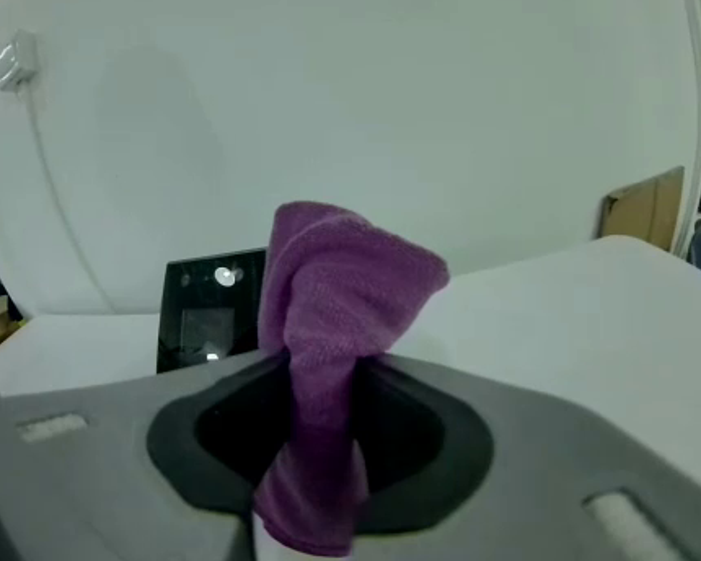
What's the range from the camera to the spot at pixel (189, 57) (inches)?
Estimated at 7.6 in.
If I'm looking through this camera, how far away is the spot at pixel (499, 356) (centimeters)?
19.2 cm or so.
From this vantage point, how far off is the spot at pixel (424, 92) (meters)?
Its depth is about 0.274 m.
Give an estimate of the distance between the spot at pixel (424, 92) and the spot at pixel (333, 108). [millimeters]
That's roughly 131 mm.
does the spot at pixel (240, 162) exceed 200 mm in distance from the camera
yes
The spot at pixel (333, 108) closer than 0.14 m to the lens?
no
